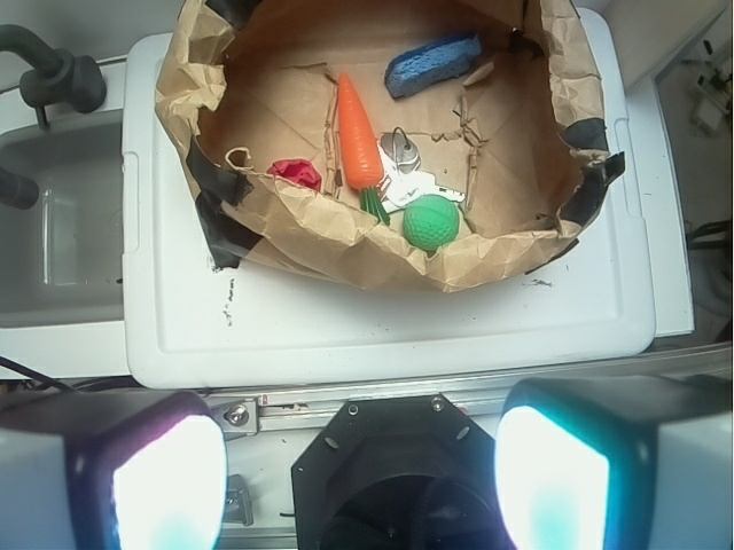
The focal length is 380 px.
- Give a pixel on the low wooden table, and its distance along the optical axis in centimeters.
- Not in view
- How much distance separates the camera from the spot at pixel column 379, row 241?
- 17.7cm
- What's the length of the vector from the white lid at column 379, row 315 to the spot at pixel column 526, row 217?
- 13.6cm
- If I'm looking through this camera, how far away is the spot at pixel column 522, row 171?
- 28.7cm
